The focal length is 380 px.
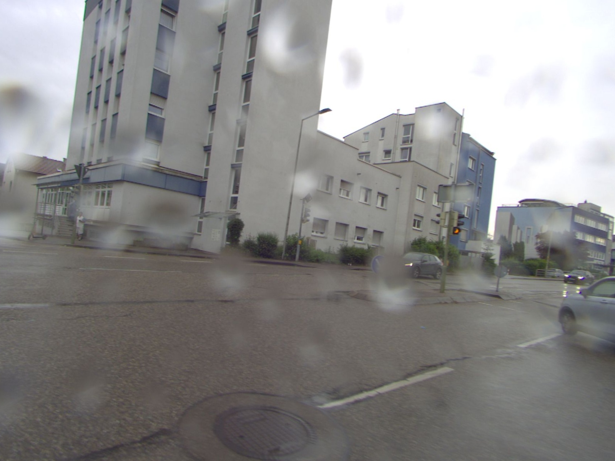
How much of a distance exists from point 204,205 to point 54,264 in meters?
17.1

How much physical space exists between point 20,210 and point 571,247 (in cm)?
8213

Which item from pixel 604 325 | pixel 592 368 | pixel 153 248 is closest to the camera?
pixel 592 368

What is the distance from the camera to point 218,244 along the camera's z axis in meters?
24.0

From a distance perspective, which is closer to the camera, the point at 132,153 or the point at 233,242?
the point at 233,242

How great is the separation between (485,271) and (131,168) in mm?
35523

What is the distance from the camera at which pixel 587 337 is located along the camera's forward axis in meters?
9.70

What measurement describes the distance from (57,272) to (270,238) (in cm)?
1354

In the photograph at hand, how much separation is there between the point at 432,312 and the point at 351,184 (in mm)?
21775

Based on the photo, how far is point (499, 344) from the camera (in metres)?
7.32

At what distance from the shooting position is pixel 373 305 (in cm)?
1121

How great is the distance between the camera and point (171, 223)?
819 inches

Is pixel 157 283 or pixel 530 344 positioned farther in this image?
pixel 157 283

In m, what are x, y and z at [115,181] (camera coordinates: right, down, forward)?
(-11.94, -2.95, 23.10)

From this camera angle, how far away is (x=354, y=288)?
45.8 ft

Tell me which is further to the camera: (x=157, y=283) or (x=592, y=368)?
(x=157, y=283)

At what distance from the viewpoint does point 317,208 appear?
28.3 m

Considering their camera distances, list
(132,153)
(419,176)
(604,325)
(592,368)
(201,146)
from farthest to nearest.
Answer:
(419,176)
(201,146)
(132,153)
(604,325)
(592,368)

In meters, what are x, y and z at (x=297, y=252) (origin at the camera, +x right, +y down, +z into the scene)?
(-0.61, 1.25, 22.59)

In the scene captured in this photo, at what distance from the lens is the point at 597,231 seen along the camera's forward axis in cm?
8347

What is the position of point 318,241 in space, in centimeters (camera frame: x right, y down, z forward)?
(79, 78, 2851)

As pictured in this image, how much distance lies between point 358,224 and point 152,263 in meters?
21.3

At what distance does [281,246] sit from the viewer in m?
24.1
